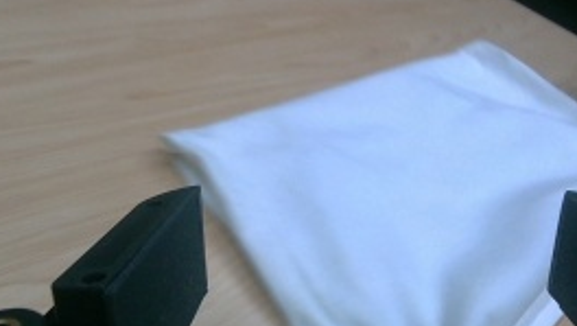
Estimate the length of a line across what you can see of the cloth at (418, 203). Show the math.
Actual size: about 19.0 cm
Edge pixels: (300, 98), (555, 325)
Size in the image = sqrt((555 - 300)^2 + (325 - 98)^2) = 341 px
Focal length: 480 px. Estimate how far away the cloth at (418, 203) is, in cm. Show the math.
Distance = focal length * actual size / size in the image = 480 * 19.0 / 341 = 26.7 cm
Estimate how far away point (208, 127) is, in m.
0.26
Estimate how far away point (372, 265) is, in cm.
22.1
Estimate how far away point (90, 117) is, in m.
0.26
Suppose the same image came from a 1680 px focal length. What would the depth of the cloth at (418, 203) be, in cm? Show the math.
Distance = focal length * actual size / size in the image = 1680 * 19.0 / 341 = 93.6 cm
